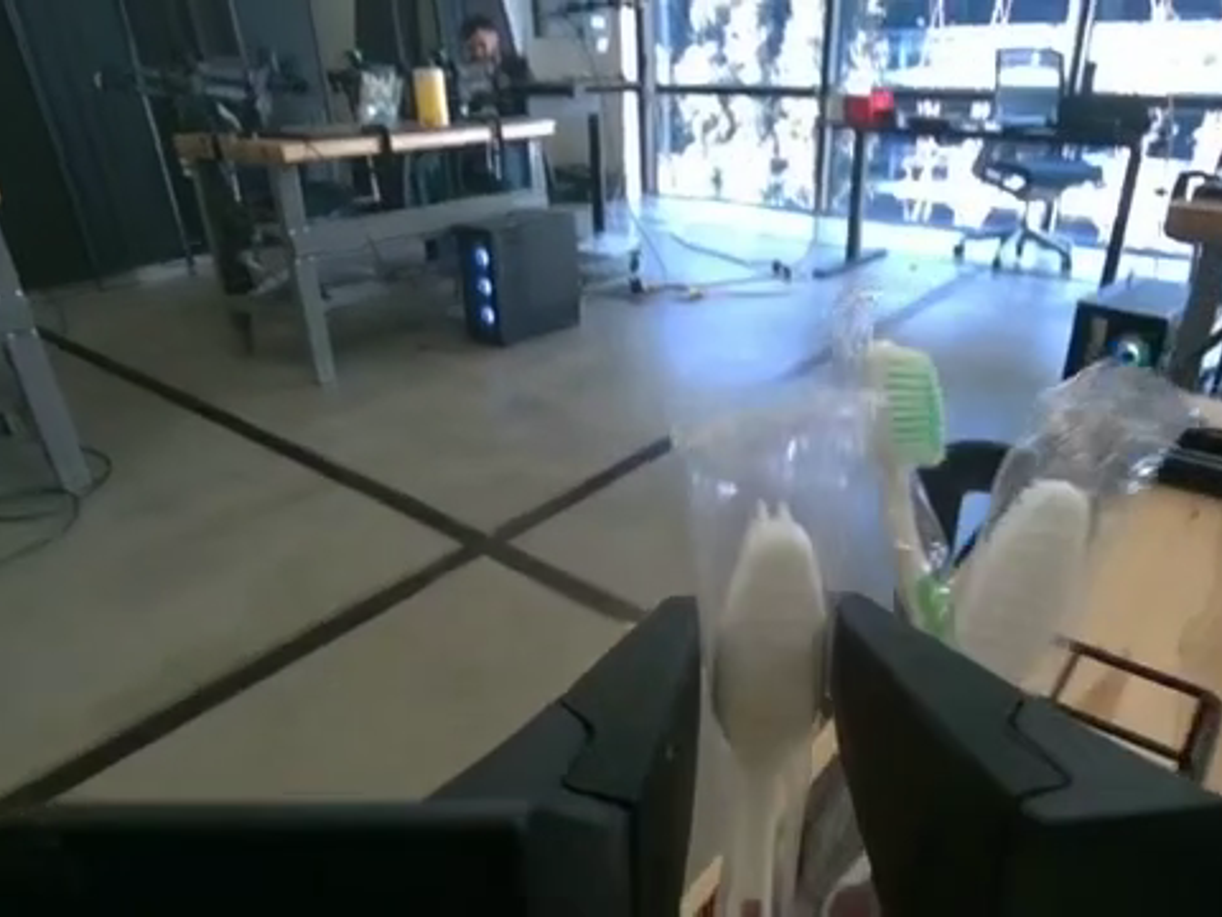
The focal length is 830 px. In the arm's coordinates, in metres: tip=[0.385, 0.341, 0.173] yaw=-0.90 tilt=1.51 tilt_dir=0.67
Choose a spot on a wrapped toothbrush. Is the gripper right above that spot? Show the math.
Wrapped toothbrush: at (767, 610)
Spot straight below the gripper: below the picture
Offset right in the picture ~ -0.001 m
Offset up in the picture ~ -0.009 m, ignoring height (the point only appears above the landing spot because of the viewpoint)
Picture right, in the arm's axes = (cos(yaw), sin(yaw)) = (cos(-0.90), sin(-0.90)) = (0.622, -0.783)
Picture up, in the arm's axes = (-sin(yaw), cos(yaw)) = (0.783, 0.622)
Move = offset right * picture right + offset up * picture up = -0.001 * (0.622, -0.783) + (-0.009) * (0.783, 0.622) = (-0.008, -0.005) m
New position = tip + move = (0.385, 0.341) + (-0.008, -0.005) = (0.377, 0.336) m
Length of the move = sqrt((-0.008)**2 + (-0.005)**2) = 0.009 m
Lined up (within 0.02 m)? 0.009 < 0.02, so yes
